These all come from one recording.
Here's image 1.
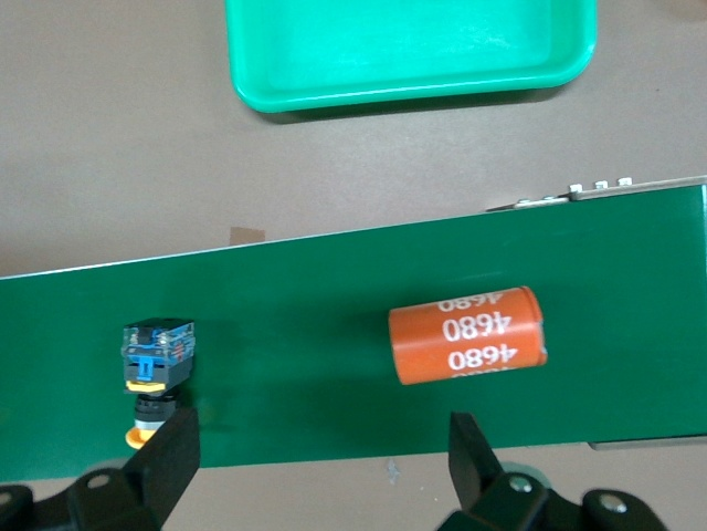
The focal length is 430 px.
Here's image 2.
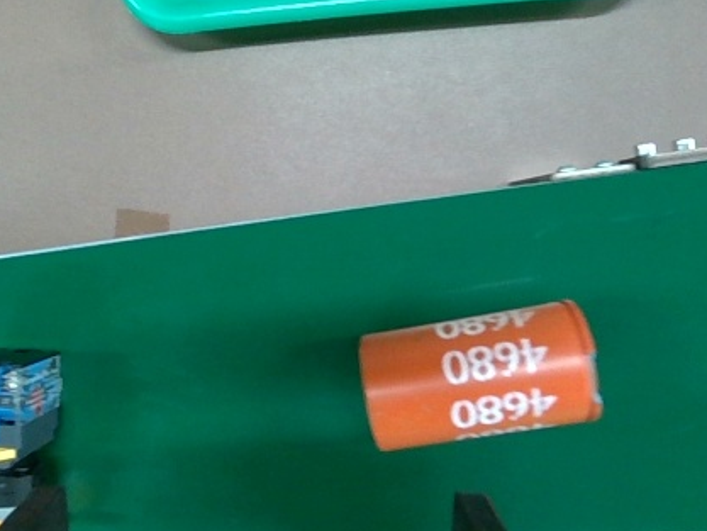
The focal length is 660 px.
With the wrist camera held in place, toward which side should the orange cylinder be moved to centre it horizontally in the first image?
Left
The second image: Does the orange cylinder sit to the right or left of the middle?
Right
